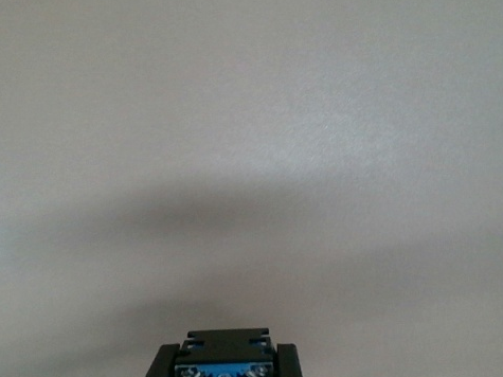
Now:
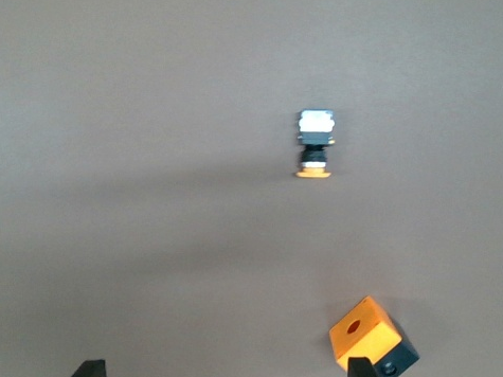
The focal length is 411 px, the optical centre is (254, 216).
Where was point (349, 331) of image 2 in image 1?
out of view
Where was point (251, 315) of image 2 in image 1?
out of view
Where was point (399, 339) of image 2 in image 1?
out of view
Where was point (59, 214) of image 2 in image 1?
out of view
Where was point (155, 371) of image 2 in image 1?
out of view
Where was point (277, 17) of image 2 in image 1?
[219, 115]
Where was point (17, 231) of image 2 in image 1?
out of view
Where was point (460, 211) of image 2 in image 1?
out of view
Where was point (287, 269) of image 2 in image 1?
out of view
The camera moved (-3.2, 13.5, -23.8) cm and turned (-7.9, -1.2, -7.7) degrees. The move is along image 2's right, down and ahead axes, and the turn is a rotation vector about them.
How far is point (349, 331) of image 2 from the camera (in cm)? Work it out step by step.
Same point in image 1: out of view, so can't triangulate
Depth by eye ≈ 49.7 cm
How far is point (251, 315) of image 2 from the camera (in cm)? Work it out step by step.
Same point in image 1: out of view, so can't triangulate
Depth by eye ≈ 54.6 cm
